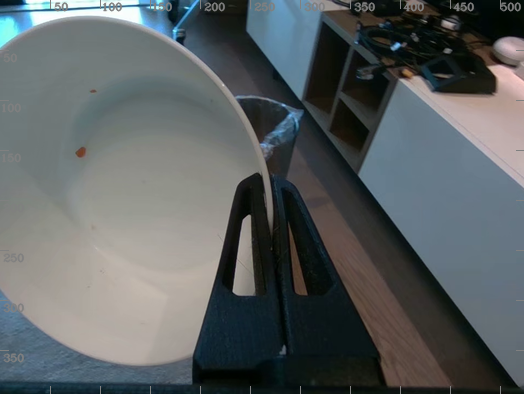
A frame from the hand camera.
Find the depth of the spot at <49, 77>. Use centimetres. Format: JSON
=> {"result_cm": 13.1}
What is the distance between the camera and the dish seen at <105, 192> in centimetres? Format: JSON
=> {"result_cm": 17.0}
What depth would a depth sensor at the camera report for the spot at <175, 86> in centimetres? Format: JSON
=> {"result_cm": 14.8}
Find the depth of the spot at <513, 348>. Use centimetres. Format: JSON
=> {"result_cm": 68.7}
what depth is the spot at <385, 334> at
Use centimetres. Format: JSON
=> {"result_cm": 84.3}
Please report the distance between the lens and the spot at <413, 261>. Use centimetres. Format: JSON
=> {"result_cm": 99.2}
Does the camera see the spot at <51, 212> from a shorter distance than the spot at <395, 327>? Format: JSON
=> {"result": true}
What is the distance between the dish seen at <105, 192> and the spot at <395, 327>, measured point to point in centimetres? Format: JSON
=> {"result_cm": 85.3}
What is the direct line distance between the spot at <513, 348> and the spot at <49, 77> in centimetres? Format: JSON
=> {"result_cm": 84.9}
